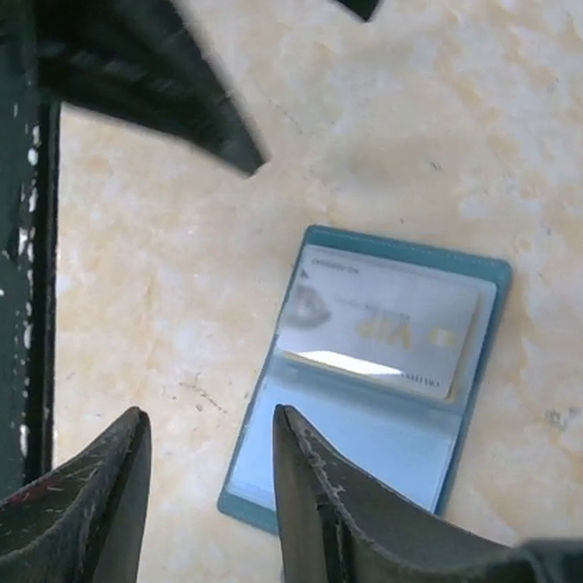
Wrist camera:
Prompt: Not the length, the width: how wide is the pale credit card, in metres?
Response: 0.058

